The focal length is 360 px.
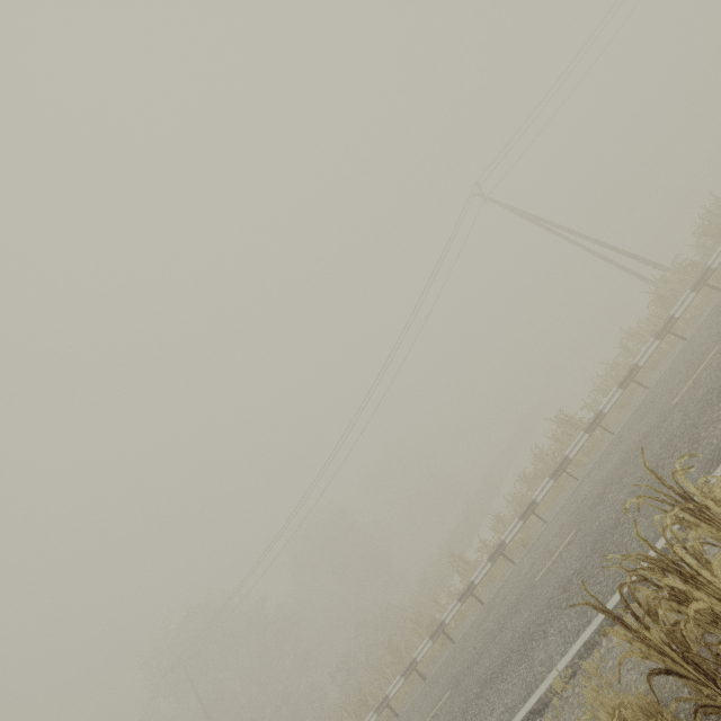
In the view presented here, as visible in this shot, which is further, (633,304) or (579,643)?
(633,304)

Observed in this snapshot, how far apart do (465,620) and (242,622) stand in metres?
30.2

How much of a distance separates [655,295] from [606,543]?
36.2 feet

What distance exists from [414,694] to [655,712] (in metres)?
14.9

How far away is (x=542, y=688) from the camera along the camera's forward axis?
21.2 ft

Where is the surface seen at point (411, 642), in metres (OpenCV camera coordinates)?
(2.73, 15.03, 19.20)

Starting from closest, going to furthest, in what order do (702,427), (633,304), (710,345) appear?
(702,427) < (710,345) < (633,304)

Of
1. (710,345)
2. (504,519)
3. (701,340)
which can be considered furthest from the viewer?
(504,519)

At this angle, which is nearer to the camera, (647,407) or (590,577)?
(590,577)

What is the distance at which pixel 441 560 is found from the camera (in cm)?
2945

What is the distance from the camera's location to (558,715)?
5770 millimetres

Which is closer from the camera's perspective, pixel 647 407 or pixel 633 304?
pixel 647 407

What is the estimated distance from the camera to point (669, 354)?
1349cm

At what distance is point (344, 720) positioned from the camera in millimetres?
17391

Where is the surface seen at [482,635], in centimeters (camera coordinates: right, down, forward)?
(368, 829, 1084)
